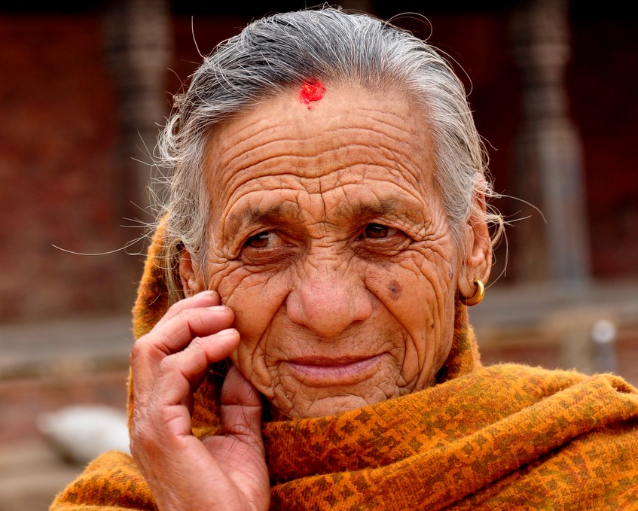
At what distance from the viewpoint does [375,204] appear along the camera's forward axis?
1.94m

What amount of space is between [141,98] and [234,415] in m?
7.19

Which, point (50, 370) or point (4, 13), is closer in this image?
point (50, 370)

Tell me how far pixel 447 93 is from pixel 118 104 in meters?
7.43

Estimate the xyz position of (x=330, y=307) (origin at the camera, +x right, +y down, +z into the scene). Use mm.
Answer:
(18, 85, 1882)

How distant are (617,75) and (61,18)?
6579 mm

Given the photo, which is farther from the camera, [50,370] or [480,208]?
[50,370]

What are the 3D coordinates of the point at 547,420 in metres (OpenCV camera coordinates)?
(0.39, 0.28, 1.94)

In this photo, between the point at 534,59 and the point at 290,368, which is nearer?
the point at 290,368

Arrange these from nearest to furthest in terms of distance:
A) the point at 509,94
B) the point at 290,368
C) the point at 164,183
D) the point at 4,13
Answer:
the point at 290,368 < the point at 164,183 < the point at 4,13 < the point at 509,94

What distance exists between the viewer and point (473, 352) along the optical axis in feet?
7.07

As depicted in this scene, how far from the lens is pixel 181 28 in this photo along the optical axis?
38.5 feet

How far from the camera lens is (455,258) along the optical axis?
2.06 meters

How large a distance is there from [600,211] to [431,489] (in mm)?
12699

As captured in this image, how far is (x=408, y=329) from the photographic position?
6.47 ft

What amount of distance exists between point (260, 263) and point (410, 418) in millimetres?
366

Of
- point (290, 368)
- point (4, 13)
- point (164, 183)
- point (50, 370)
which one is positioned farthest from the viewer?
point (4, 13)

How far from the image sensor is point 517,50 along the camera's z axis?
33.9 ft

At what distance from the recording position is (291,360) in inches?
77.4

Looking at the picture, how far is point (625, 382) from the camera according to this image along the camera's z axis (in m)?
2.15

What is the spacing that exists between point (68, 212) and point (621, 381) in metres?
10.4

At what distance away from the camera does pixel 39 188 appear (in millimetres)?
11935

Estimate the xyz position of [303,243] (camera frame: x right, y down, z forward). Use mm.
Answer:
(-27, -20, 1958)
